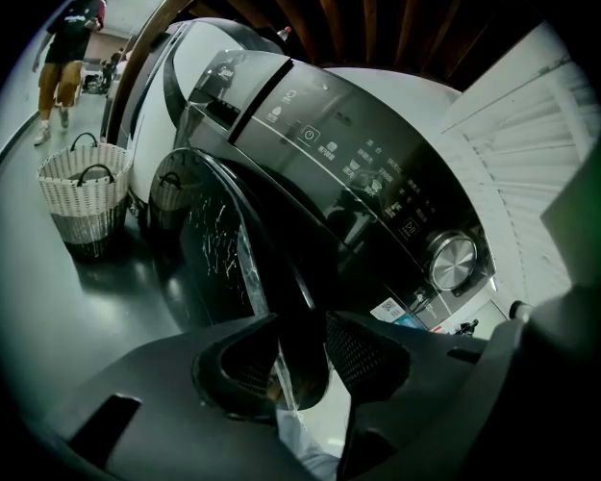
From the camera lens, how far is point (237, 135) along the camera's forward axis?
0.494ft

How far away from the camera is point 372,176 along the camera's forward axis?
0.12 meters

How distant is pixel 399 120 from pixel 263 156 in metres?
0.15

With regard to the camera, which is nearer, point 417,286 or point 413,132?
point 413,132

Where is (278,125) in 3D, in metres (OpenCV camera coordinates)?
(-0.024, -0.125, 0.133)

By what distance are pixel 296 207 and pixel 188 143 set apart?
0.23 meters

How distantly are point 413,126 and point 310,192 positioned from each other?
0.12 meters

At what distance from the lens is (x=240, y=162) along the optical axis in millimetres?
160

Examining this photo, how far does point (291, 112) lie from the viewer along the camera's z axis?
0.410ft

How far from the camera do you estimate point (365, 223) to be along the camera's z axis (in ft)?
0.45

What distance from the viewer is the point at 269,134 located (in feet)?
0.46

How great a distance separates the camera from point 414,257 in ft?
0.42

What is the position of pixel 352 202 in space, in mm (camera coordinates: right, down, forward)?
(50, -37, 134)

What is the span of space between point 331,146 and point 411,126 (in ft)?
0.27

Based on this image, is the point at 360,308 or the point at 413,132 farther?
the point at 360,308

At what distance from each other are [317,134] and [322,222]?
3.56 inches

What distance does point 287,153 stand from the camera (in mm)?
139

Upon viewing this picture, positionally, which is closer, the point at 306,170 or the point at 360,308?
the point at 306,170

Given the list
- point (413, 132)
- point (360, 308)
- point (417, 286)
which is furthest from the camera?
point (360, 308)

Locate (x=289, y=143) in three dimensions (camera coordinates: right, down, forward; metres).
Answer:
(-0.011, -0.101, 0.136)

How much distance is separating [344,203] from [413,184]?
0.07 meters

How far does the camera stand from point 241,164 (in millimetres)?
160

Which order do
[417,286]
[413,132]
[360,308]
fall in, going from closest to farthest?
[413,132] < [417,286] < [360,308]
